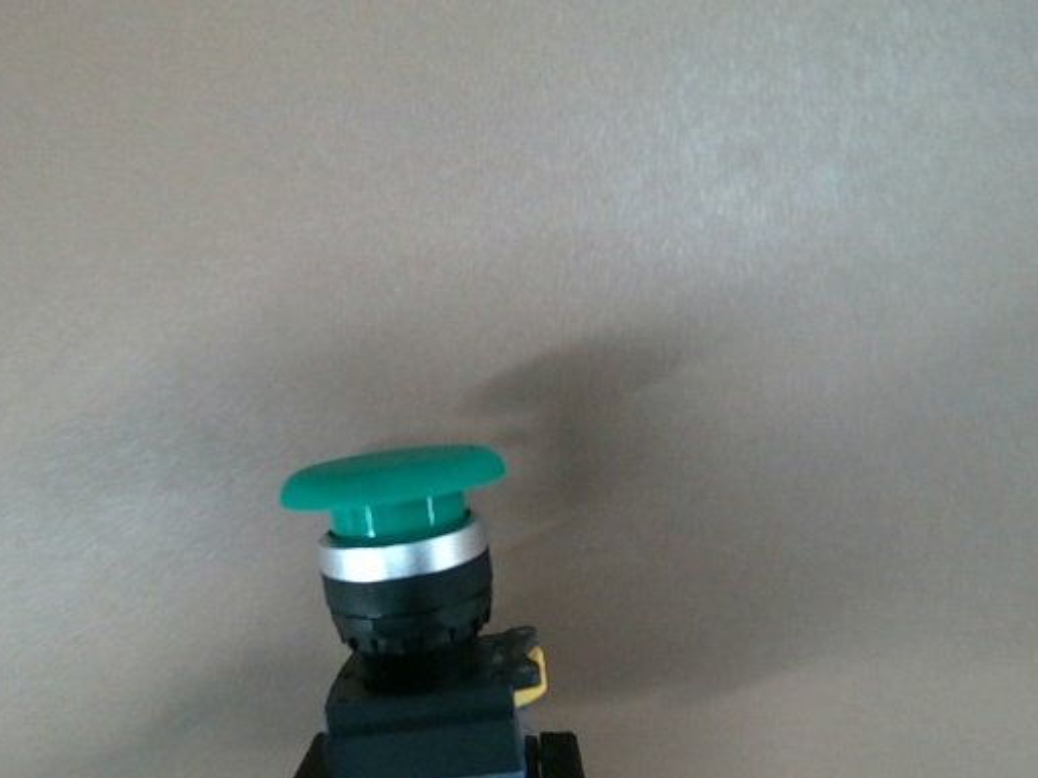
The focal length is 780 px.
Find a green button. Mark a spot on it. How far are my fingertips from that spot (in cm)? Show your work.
Where the fingertips would meet: pixel (444, 772), depth ≈ 16.4 cm
Green button: pixel (380, 496), depth ≈ 13.2 cm
Forward = object depth − fingertip depth = 13.2 − 16.4 = -3.2 cm
Right of the fingertips ≈ -0.9 cm
Down from the fingertips ≈ -5.8 cm
Straight-line distance = √(forward² + right² + down²) = √((-3.2)² + (-0.9)² + (-5.8)²) = 6.7 cm
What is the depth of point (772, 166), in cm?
14.9
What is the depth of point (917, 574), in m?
0.165
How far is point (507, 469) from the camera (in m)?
0.171
